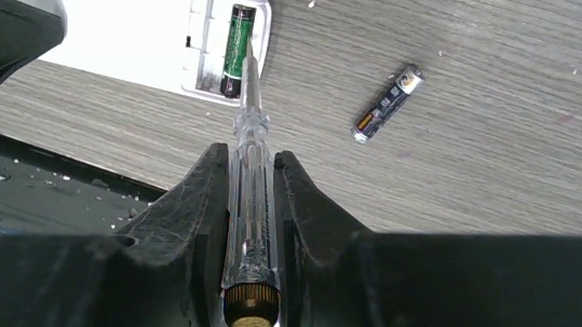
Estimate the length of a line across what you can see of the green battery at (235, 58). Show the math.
Physical span ≈ 4.4 cm
Endpoints: (229, 97), (245, 7)
Apparent span = √((245 − 229)² + (97 − 7)²) = 91 px
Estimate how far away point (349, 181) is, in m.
0.246
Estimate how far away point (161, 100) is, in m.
0.245
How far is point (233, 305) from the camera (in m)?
0.088
